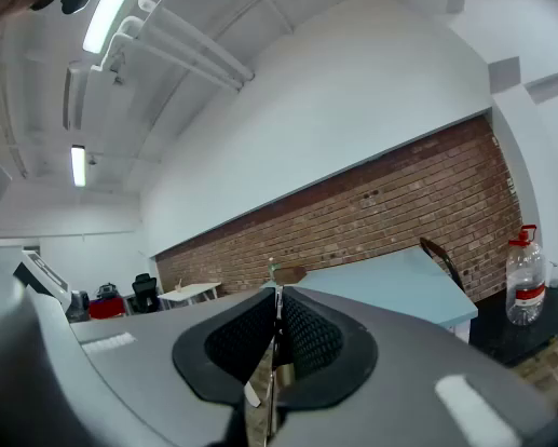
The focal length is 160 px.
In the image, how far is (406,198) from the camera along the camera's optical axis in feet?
3.022

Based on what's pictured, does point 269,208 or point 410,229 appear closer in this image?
point 410,229

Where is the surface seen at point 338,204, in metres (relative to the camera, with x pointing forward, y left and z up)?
(1.175, -0.448, 0.138)

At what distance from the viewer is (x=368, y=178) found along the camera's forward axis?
104.2 centimetres

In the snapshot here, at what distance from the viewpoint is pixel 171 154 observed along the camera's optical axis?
231.7 cm

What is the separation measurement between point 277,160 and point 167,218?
90.60 inches

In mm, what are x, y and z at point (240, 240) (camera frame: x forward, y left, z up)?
(1731, 420, -184)

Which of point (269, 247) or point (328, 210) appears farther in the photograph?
point (269, 247)

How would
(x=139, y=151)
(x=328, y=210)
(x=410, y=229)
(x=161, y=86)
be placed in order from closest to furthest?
(x=410, y=229), (x=328, y=210), (x=161, y=86), (x=139, y=151)

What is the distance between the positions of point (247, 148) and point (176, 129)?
164.9 centimetres

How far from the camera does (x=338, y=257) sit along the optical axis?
120.7cm

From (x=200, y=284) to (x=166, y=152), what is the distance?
92.30 inches

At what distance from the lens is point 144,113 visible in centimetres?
156.7

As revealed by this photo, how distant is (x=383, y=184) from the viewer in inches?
39.02

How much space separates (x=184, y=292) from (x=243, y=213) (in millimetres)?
1322

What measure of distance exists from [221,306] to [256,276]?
65.68 inches

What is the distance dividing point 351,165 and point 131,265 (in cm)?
466.3

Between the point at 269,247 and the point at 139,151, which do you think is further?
the point at 139,151

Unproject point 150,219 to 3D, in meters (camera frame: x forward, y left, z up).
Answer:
(3.008, 2.810, 0.030)

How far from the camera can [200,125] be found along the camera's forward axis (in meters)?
1.820

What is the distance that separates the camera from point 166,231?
253.2 cm

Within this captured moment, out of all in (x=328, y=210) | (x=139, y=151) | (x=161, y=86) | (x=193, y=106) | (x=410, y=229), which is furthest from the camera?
(x=139, y=151)

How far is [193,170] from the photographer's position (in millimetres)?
1923
